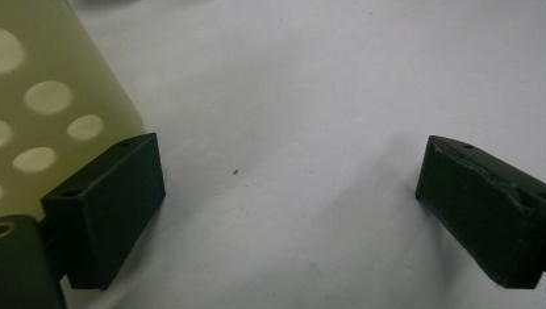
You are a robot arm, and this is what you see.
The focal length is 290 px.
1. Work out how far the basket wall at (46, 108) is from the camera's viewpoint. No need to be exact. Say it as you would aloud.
seventy-three millimetres
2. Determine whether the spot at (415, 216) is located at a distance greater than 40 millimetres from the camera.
yes
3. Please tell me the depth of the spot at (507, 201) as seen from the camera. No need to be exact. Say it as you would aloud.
sixty-one millimetres
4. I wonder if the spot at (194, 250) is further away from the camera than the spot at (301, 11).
no
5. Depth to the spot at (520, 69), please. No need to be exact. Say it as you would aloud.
one hundred twenty-five millimetres
